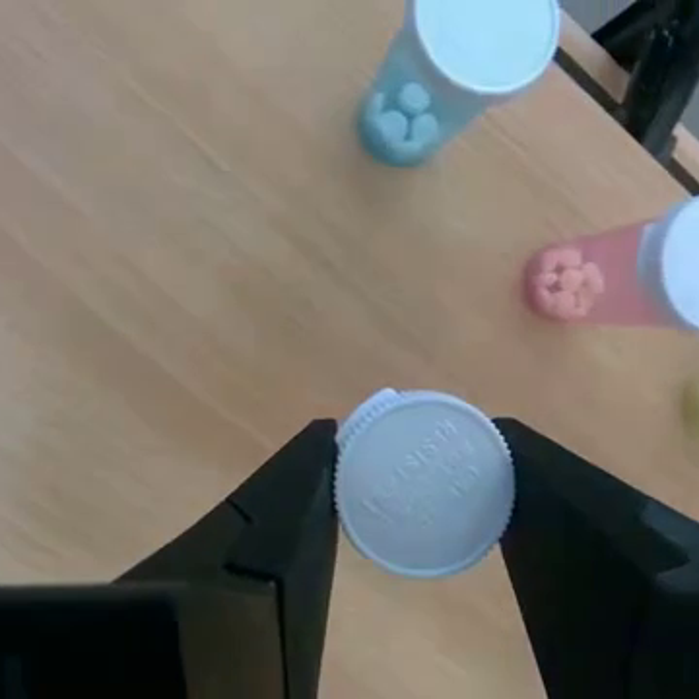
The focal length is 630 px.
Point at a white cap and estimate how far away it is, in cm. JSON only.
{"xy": [426, 476], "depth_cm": 9.1}
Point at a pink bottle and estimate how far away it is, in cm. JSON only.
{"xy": [680, 270], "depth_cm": 11.3}
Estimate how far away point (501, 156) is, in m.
0.171
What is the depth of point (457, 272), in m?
0.170
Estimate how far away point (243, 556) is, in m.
0.062
